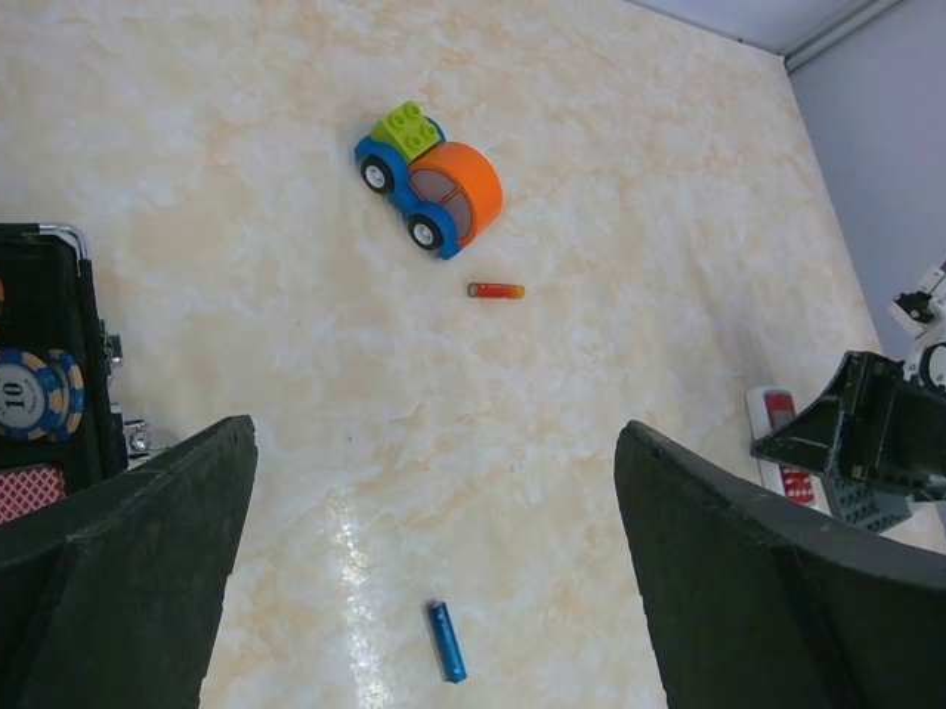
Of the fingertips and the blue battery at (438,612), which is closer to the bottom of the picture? The blue battery at (438,612) is nearer the bottom of the picture than the fingertips.
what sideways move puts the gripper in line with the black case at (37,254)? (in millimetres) I'd say 171 millimeters left.
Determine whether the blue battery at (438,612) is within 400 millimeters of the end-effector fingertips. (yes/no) yes
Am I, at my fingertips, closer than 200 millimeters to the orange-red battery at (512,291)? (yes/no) no
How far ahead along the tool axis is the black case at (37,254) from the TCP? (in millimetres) The black case at (37,254) is 130 millimeters ahead.
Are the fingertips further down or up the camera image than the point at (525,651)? In the camera image, the fingertips appear further up.
